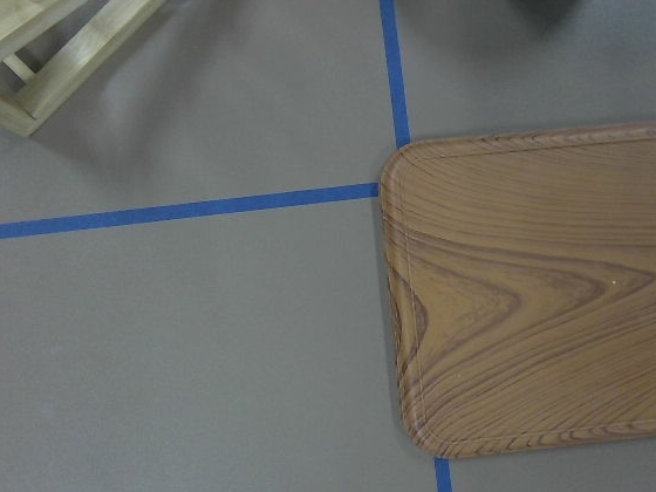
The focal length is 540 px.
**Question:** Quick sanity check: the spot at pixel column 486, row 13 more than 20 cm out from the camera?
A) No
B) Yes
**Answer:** B)

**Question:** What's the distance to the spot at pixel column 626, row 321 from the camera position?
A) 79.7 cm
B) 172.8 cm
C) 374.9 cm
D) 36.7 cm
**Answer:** D)

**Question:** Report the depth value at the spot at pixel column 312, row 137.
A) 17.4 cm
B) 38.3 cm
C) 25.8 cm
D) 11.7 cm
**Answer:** B)

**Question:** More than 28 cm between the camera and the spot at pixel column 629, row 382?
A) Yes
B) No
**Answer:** A)

